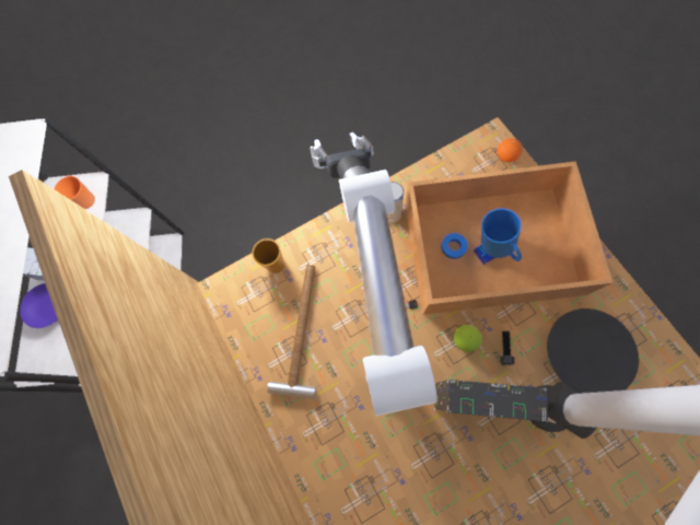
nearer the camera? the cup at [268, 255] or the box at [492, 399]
the box
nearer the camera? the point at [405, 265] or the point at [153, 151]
the point at [405, 265]
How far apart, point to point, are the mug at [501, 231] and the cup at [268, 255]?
588 millimetres
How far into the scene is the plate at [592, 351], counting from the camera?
984 millimetres
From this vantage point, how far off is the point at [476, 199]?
1118 millimetres
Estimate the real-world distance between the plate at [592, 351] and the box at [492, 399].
368 millimetres
